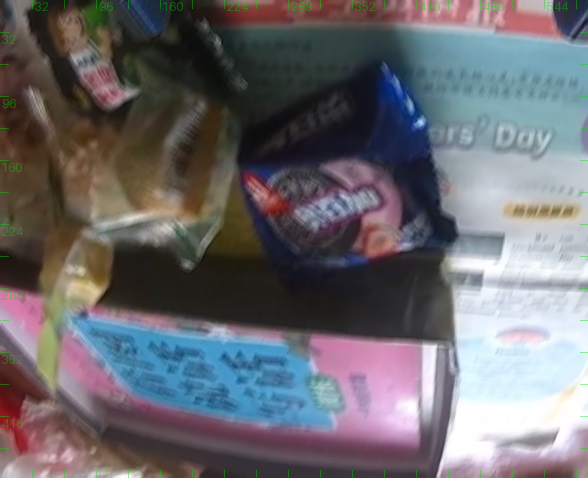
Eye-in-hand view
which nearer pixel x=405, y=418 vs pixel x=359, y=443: pixel x=405, y=418
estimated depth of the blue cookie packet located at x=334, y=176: 13.2 cm
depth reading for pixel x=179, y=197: 11.9 cm
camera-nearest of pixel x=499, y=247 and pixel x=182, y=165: pixel x=182, y=165
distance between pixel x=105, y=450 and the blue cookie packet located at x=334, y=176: 47.7 cm
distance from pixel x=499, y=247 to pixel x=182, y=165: 12.6 cm
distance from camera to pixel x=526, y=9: 10.9 cm
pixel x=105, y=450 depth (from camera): 45.8 cm
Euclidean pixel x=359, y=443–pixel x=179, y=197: 27.0 cm
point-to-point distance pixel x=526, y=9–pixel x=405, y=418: 24.7 cm
